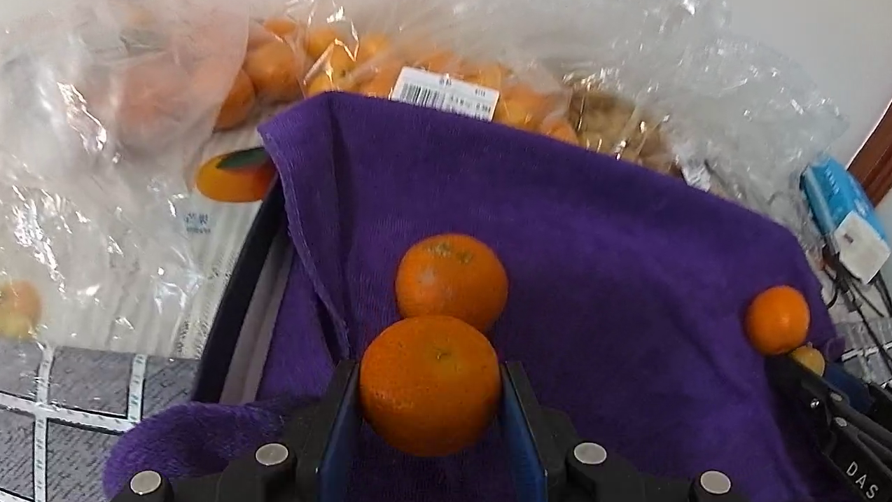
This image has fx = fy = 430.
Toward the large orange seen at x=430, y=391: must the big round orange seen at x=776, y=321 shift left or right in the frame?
left

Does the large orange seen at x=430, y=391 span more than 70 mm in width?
No.

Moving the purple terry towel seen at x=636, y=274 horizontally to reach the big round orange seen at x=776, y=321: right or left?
right

